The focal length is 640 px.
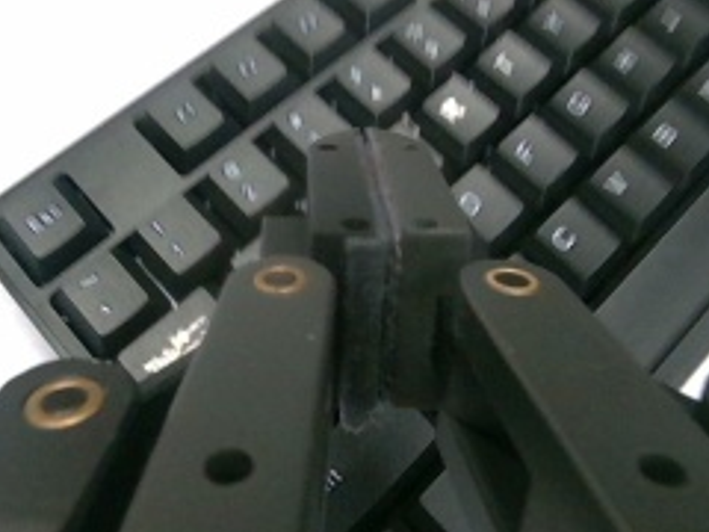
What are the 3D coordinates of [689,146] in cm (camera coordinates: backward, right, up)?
(-14.9, 7.6, 2.7)

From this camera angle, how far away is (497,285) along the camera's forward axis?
80 mm

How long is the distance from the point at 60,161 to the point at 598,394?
0.395 feet

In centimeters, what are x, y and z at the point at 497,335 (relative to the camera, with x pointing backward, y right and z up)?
(-7.1, 1.5, -0.7)

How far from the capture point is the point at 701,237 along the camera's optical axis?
0.467 feet

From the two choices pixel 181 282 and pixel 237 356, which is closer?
pixel 237 356

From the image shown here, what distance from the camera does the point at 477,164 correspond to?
0.148 meters

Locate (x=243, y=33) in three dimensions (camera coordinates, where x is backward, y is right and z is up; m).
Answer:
(-0.151, -0.027, 0.056)

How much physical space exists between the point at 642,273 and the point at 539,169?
0.100 feet

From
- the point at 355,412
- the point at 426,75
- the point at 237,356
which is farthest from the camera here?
the point at 426,75

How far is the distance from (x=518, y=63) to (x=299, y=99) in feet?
0.172

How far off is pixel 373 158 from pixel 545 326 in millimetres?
42

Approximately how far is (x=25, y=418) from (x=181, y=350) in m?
0.062

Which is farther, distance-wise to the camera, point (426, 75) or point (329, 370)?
point (426, 75)

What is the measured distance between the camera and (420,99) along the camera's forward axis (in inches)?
5.96

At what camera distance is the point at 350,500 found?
116 millimetres

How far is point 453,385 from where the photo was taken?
8.5 cm

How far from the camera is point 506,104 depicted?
0.495ft

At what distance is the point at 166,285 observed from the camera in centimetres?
12.9

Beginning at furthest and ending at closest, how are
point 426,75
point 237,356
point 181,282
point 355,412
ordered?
point 426,75
point 181,282
point 355,412
point 237,356

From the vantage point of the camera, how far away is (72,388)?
0.064 meters

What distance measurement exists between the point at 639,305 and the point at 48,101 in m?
0.151

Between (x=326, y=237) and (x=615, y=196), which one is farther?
(x=615, y=196)
